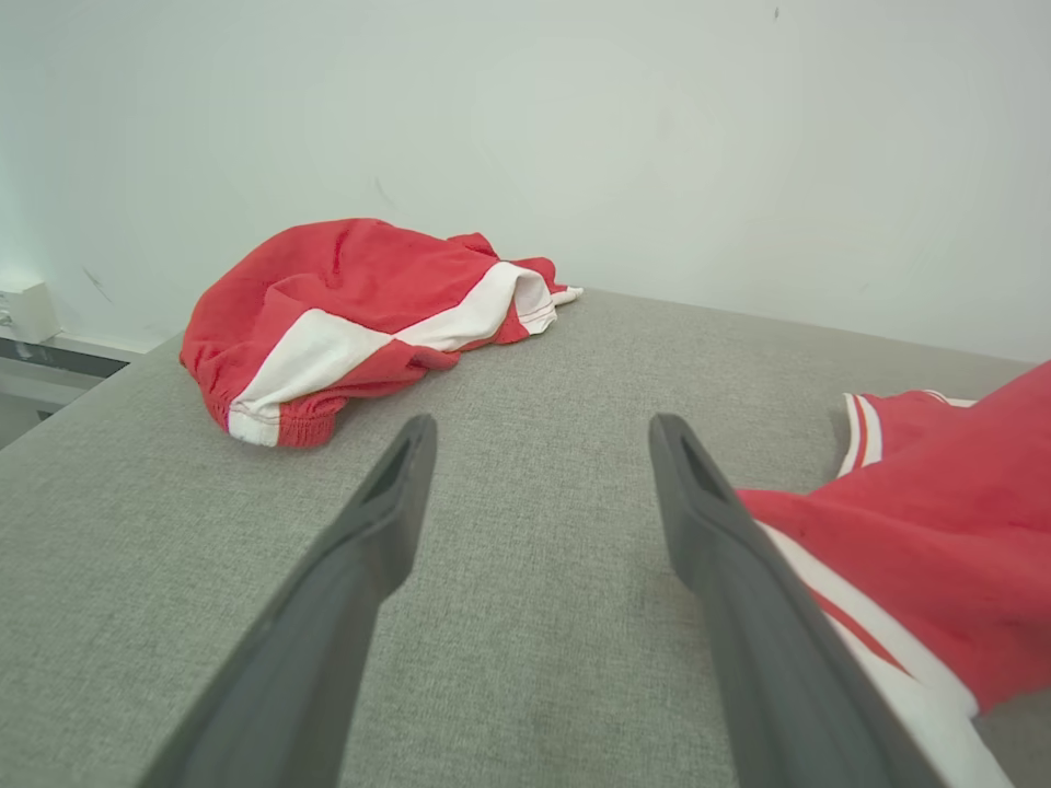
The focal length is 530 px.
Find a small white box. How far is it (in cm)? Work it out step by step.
Pixel: (12, 293)
Endpoints: (6, 275), (30, 341)
Apparent size = √((30 − 6)² + (341 − 275)²) = 70 px
Physical size ≈ 10.0 cm
Distance from the camera = focal length × physical size / apparent size = 530 × 10.0 / 70 = 75.7 cm
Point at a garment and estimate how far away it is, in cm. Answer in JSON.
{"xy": [382, 286], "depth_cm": 35.6}
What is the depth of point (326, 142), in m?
0.617
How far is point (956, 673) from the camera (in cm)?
15.7
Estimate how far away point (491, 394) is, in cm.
30.5
